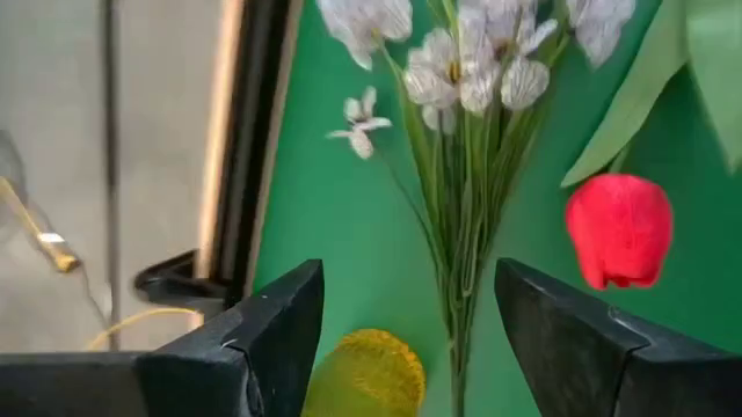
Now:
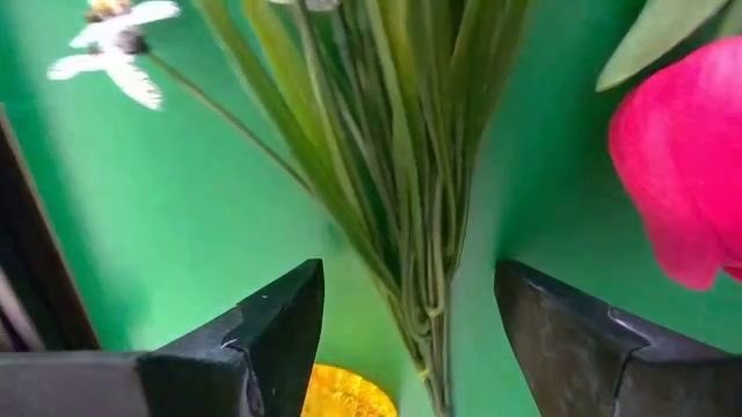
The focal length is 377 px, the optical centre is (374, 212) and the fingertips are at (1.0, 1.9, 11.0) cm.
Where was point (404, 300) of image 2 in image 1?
[450, 284]
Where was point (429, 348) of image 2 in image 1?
[458, 321]
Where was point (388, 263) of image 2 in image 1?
[447, 262]
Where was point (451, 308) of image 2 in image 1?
[477, 293]
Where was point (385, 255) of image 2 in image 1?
[446, 257]
